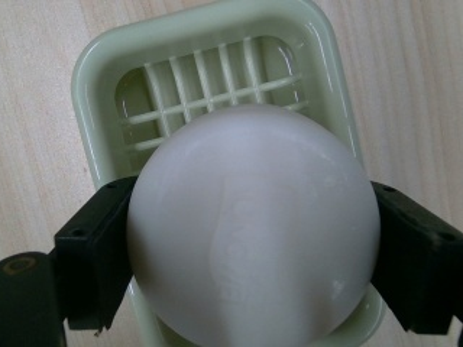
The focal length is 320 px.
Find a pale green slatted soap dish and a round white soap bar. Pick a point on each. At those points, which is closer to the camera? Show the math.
Pale green slatted soap dish: at (204, 60), depth: about 11.2 cm
Round white soap bar: at (253, 234), depth: about 6.9 cm
Compare the depths: 6.9 < 11.2
Closer: round white soap bar
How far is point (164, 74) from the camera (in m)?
0.112
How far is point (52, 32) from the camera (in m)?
0.128
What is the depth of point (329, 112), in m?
0.098
